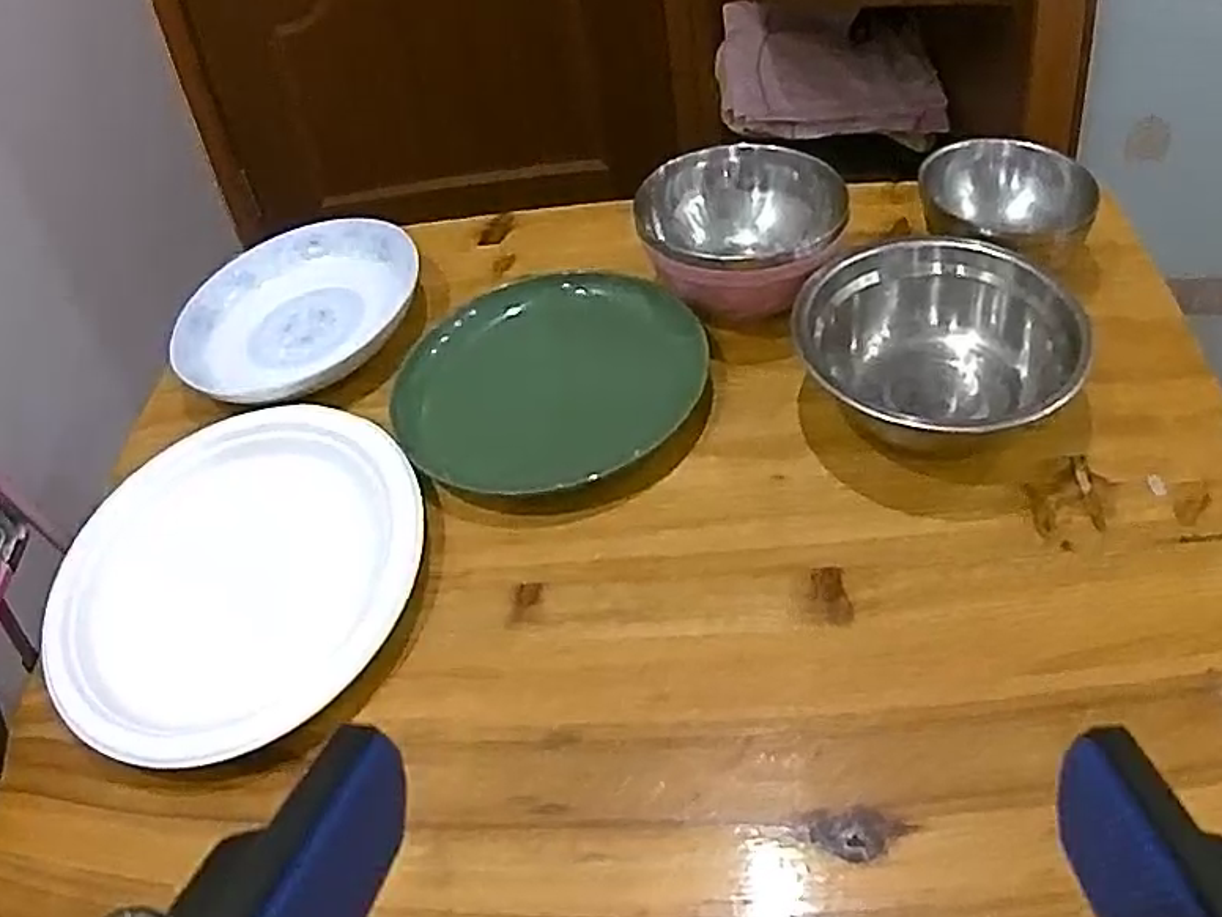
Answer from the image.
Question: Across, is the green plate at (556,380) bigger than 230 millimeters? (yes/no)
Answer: no

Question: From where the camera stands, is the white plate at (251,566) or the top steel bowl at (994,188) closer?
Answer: white plate

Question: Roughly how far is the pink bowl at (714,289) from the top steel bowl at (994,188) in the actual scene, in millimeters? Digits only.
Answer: 201

